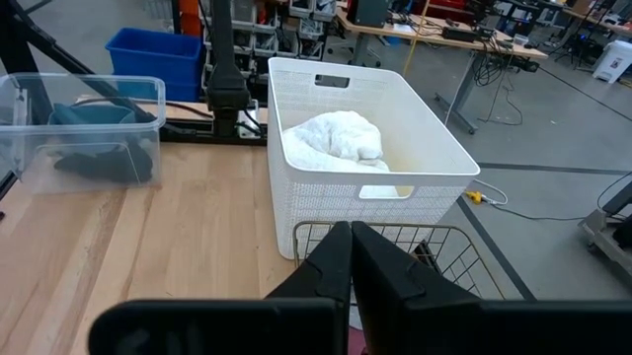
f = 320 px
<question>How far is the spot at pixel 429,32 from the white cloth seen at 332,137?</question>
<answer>2.24 m</answer>
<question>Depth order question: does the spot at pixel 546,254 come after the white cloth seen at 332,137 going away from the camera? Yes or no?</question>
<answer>yes</answer>
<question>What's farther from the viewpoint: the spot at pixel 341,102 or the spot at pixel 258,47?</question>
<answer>the spot at pixel 258,47</answer>
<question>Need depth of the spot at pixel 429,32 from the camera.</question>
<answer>2.41 m</answer>
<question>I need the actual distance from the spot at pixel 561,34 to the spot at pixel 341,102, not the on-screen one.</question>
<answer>7.70 m</answer>
